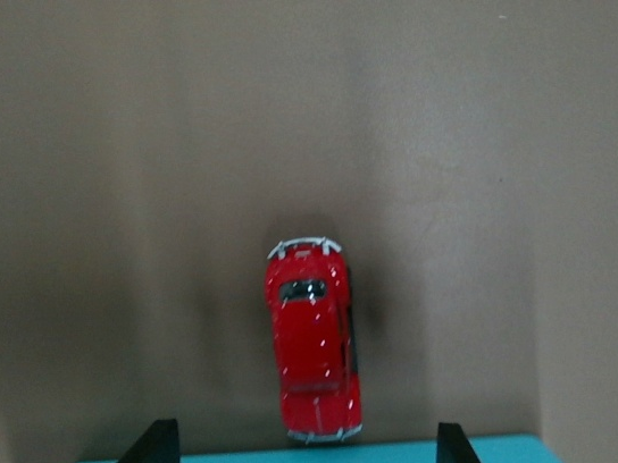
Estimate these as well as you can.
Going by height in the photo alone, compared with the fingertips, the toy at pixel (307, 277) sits higher.
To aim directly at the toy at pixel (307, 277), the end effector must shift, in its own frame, up.
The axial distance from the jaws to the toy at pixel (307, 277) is 69mm.
